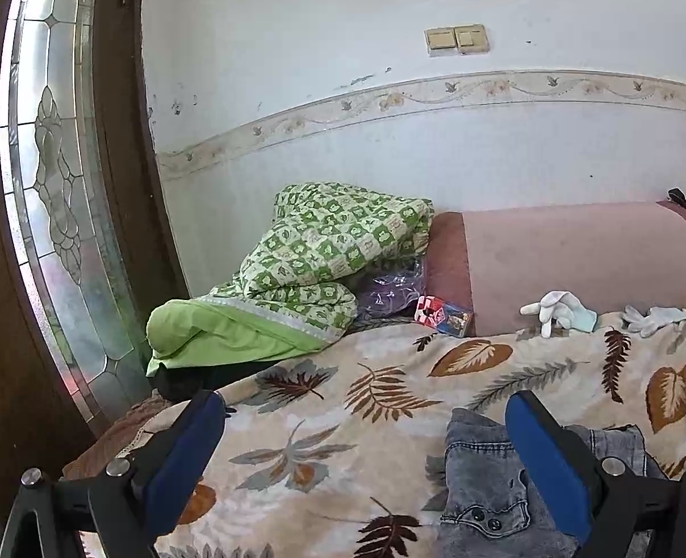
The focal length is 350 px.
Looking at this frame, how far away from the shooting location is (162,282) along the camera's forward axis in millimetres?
1107

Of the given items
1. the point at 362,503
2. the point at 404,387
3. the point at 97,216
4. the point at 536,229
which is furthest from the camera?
the point at 97,216

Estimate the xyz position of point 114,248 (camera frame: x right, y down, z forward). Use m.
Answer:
(-0.715, -0.102, 0.920)

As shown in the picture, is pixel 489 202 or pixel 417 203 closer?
pixel 417 203

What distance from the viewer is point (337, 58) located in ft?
2.926

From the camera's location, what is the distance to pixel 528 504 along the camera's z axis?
23.9cm

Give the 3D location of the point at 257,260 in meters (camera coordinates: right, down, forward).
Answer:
(-0.180, -0.039, 0.719)

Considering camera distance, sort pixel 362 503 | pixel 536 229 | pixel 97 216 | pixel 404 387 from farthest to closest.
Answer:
1. pixel 97 216
2. pixel 536 229
3. pixel 404 387
4. pixel 362 503

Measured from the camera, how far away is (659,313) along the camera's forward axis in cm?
51.6

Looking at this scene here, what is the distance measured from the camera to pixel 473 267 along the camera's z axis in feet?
2.285

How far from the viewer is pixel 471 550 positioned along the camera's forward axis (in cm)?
21.0

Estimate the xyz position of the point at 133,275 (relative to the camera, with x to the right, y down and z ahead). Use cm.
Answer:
(-68.3, -1.9, 98.7)

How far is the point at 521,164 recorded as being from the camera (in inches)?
33.10

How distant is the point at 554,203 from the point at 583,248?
0.278 m

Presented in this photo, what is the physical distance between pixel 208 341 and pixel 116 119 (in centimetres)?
86.8

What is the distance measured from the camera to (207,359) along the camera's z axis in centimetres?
62.6

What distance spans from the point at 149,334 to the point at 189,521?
1.279 ft

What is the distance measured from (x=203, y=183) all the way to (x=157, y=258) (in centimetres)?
31.2

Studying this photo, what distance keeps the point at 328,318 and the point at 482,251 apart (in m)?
0.355

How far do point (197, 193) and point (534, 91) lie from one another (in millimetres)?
1151

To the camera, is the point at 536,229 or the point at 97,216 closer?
the point at 536,229

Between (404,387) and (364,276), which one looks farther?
(364,276)

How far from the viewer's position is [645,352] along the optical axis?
43.7 centimetres
